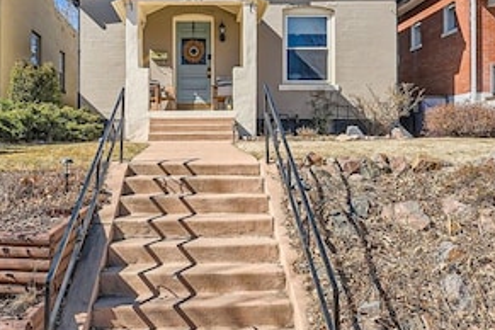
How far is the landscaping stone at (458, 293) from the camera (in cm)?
412.9
